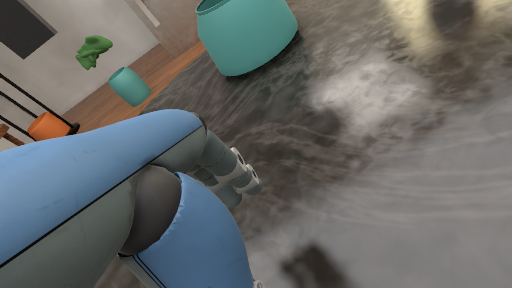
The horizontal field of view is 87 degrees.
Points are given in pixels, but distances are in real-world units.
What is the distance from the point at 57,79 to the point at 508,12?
14.745ft

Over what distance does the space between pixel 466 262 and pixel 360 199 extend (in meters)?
0.121

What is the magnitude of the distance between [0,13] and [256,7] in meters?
2.839

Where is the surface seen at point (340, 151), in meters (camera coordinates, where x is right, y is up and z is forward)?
(0.130, -0.012, 0.416)

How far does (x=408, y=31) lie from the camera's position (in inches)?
20.13

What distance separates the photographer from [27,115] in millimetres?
3786

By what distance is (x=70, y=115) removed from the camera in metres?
3.647

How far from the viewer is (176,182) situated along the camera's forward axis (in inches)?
4.70

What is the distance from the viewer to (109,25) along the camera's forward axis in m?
3.430

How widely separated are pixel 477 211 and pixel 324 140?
0.709ft

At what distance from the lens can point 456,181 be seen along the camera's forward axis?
0.308m

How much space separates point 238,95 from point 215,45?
137 mm

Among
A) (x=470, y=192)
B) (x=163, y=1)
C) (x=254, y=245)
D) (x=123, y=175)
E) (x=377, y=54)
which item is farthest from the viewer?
(x=163, y=1)

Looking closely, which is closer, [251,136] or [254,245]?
[254,245]

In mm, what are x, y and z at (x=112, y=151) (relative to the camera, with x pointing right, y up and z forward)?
(-54, -3, 102)

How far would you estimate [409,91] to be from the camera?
421 mm

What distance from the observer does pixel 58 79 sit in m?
3.645

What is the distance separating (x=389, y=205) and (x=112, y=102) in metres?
3.256

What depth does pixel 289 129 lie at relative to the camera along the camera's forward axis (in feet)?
1.661

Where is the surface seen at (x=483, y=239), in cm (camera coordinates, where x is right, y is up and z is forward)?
(22.1, -9.3, 26.3)

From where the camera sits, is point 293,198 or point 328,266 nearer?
point 328,266

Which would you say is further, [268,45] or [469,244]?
[268,45]

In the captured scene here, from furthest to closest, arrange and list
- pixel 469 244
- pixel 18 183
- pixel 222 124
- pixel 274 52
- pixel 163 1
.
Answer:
pixel 163 1 → pixel 274 52 → pixel 222 124 → pixel 469 244 → pixel 18 183
